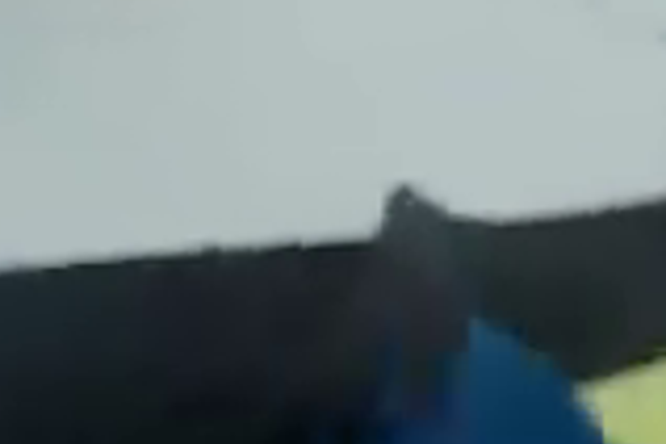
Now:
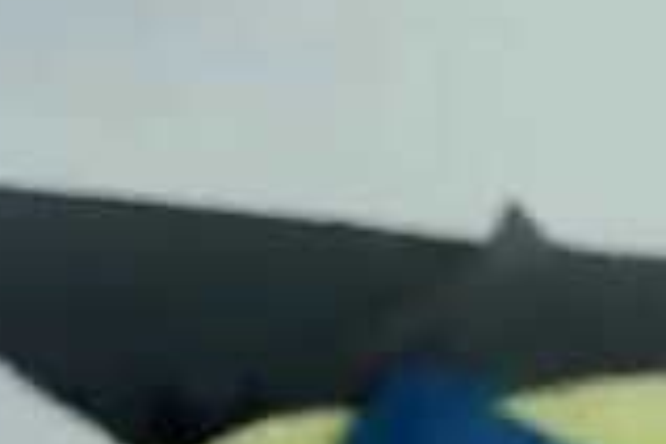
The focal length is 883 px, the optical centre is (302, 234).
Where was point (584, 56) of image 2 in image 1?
out of view
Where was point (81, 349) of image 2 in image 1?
out of view
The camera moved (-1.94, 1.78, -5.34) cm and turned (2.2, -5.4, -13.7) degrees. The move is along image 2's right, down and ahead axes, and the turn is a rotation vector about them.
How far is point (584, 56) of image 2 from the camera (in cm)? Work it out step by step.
Same point in image 1: out of view, so can't triangulate
Depth by eye ≈ 47.6 cm
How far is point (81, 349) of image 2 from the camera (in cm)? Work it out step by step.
Same point in image 1: out of view, so can't triangulate
Depth by eye ≈ 30.8 cm
